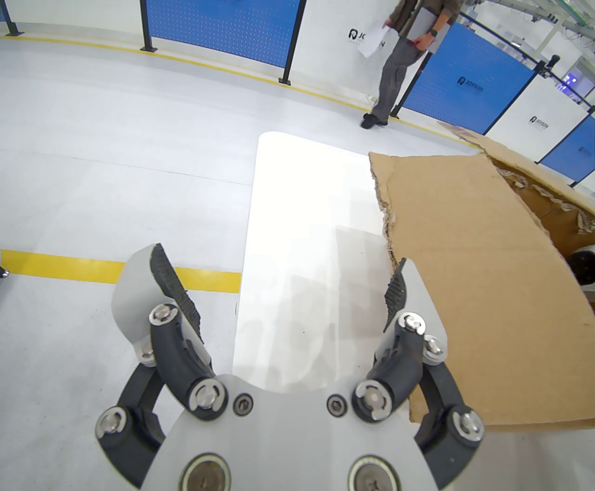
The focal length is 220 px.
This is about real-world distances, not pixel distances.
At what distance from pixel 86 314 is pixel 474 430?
40.80 inches

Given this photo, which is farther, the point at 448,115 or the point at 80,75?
the point at 448,115

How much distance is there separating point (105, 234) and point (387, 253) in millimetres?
1096

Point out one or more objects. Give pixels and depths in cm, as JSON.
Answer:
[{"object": "white table", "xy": [297, 195], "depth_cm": 34.2}]

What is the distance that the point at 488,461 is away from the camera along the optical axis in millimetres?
196

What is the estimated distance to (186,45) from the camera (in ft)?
6.825

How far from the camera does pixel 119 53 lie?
6.019 feet

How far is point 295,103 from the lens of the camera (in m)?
2.134

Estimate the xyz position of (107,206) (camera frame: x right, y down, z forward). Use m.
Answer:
(-0.831, -0.201, 0.986)

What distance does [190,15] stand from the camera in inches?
74.47

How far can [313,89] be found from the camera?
2491 millimetres

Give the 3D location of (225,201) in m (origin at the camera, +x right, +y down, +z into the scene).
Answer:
(-0.337, -0.262, 1.192)

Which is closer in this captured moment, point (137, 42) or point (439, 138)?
point (137, 42)

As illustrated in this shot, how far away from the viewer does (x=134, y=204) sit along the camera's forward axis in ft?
3.383

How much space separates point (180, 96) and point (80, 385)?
6.306 ft

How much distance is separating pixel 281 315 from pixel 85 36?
3.369 m

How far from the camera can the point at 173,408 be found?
0.666 metres

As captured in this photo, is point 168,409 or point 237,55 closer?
point 168,409
